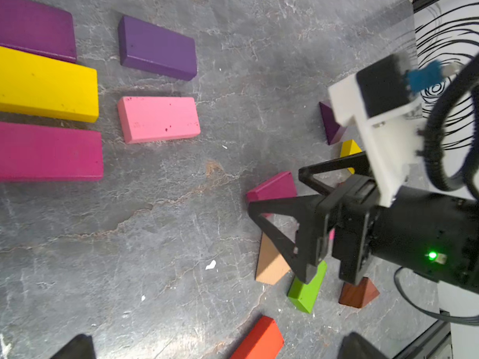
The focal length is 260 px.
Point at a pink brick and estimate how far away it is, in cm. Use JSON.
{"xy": [159, 119], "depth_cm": 19.9}
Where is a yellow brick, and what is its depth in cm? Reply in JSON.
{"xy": [36, 80], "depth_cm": 15.3}
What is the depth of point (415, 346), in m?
0.489
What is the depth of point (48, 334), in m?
0.159
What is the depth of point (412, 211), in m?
0.185
